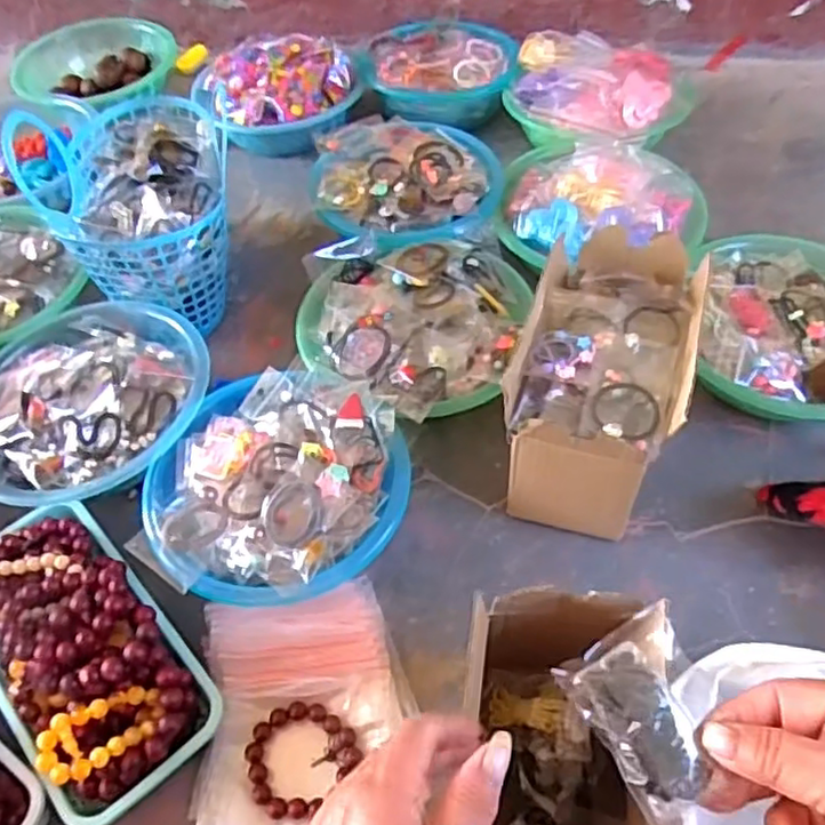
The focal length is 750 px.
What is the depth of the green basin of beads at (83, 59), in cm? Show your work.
Edge pixels: (10, 86), (177, 44)
True span ~ 25.7 cm
Span in the image = sqrt((177 - 10)**2 + (86 - 44)**2) = 172 px
Depth = focal length * true span / span in the image = 750 * 25.7 / 172 = 112.1 cm
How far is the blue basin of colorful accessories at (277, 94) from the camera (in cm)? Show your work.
Edge pixels: (190, 92), (363, 92)
True span ~ 23.9 cm
Span in the image = 363 - 190 = 173 px
Depth = focal length * true span / span in the image = 750 * 23.9 / 173 = 103.6 cm
